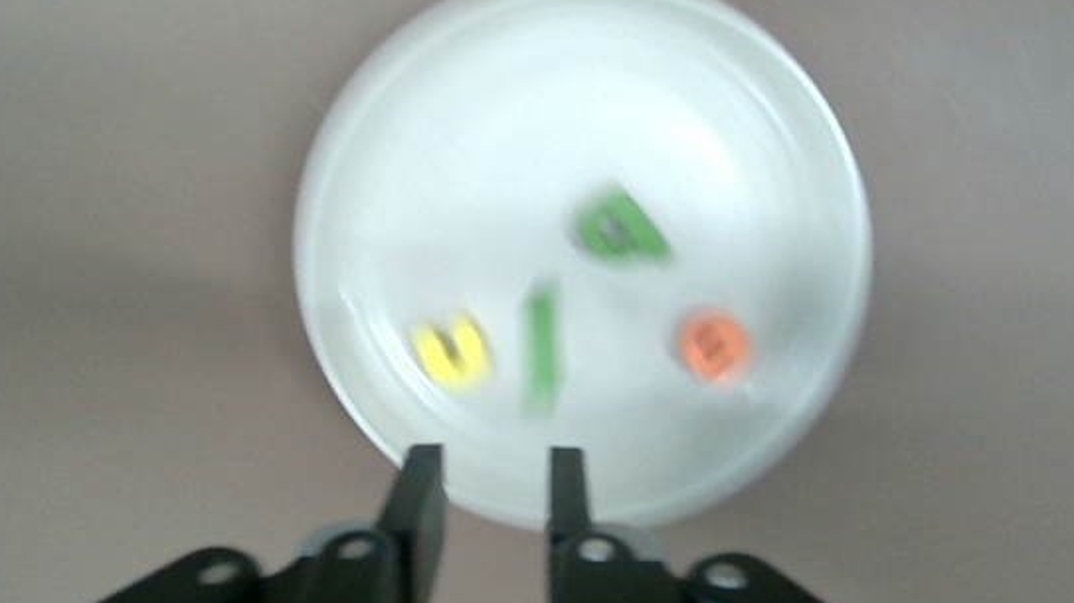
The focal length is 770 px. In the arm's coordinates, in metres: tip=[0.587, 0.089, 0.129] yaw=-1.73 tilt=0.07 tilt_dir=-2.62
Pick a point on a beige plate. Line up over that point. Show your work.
Beige plate: at (505, 58)
Spot straight below the gripper: (502, 319)
Offset right in the picture ~ 0.003 m
Offset up in the picture ~ 0.096 m
Picture right, in the arm's axes = (cos(yaw), sin(yaw)) = (cos(-1.73), sin(-1.73)) = (-0.159, -0.987)
Picture up, in the arm's axes = (-sin(yaw), cos(yaw)) = (0.987, -0.159)
Move = offset right * picture right + offset up * picture up = 0.003 * (-0.159, -0.987) + 0.096 * (0.987, -0.159) = (0.094, -0.018) m
New position = tip + move = (0.587, 0.089) + (0.094, -0.018) = (0.681, 0.071) m
Length of the move = sqrt(0.094**2 + (-0.018)**2) = 0.096 m
Lined up to begin with (within 0.02 m)? 0.096 >= 0.02, so no
